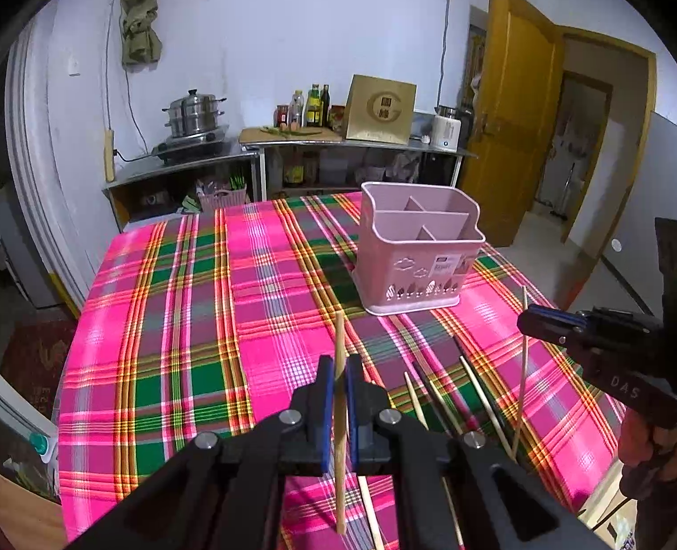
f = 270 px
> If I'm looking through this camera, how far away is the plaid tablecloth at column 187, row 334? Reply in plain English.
The plaid tablecloth at column 187, row 334 has a depth from the camera of 294 millimeters.
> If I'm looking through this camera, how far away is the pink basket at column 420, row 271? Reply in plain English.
The pink basket at column 420, row 271 has a depth from the camera of 316 millimeters.
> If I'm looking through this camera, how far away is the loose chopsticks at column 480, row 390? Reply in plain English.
The loose chopsticks at column 480, row 390 has a depth from the camera of 259 millimeters.
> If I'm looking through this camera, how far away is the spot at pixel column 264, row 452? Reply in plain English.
The spot at pixel column 264, row 452 has a depth from the camera of 62 millimeters.
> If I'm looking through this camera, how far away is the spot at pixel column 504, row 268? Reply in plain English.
The spot at pixel column 504, row 268 has a depth from the camera of 451 millimeters.
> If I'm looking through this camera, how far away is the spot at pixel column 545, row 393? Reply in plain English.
The spot at pixel column 545, row 393 has a depth from the camera of 252 millimeters.
